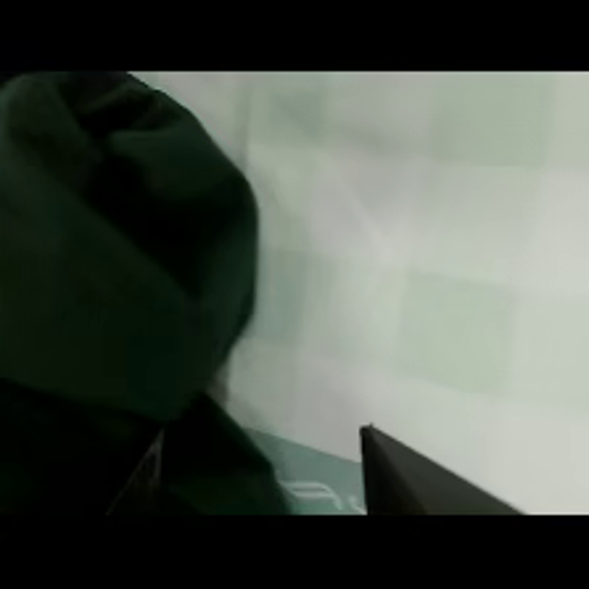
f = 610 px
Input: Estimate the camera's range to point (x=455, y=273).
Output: ~0.218 m
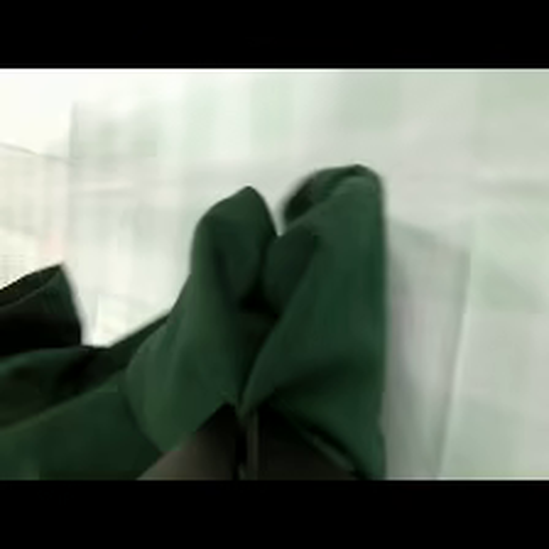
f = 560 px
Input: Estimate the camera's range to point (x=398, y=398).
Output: ~0.263 m
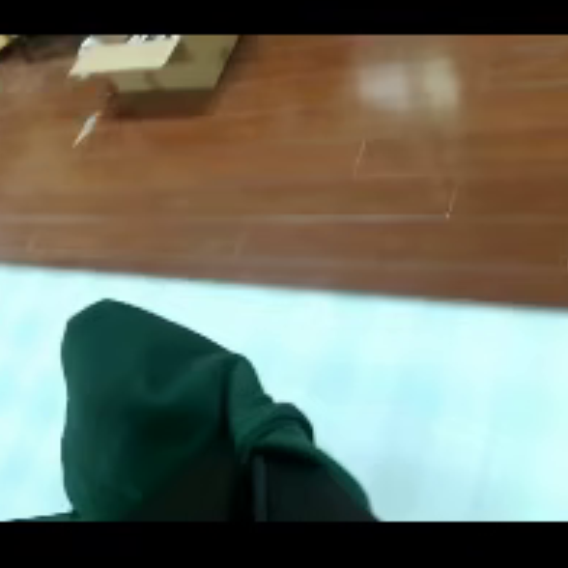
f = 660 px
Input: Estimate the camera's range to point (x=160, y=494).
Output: ~0.139 m
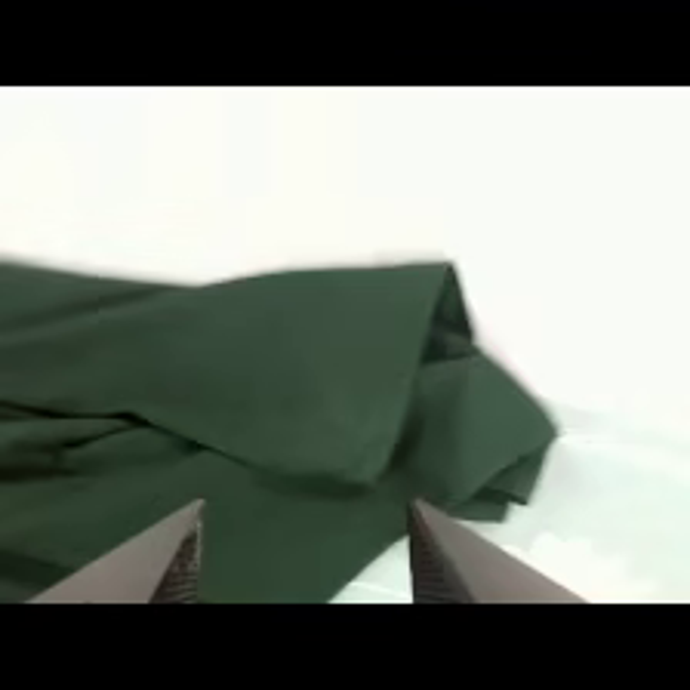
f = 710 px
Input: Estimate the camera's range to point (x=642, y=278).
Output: ~0.404 m
